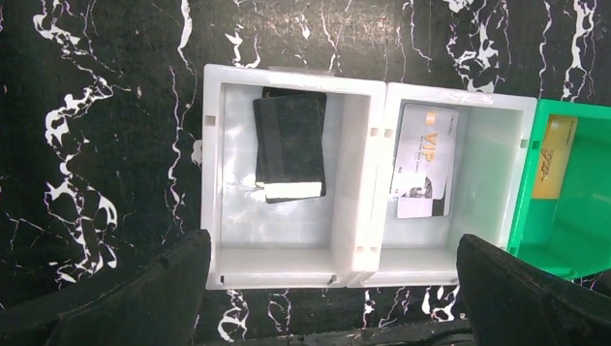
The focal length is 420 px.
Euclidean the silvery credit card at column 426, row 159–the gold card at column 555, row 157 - 14 cm
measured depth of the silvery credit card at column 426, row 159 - 38 cm
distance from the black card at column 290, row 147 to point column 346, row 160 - 5 cm
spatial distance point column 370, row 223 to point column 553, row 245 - 24 cm
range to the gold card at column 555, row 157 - 40 cm
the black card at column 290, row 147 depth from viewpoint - 36 cm
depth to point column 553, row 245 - 42 cm
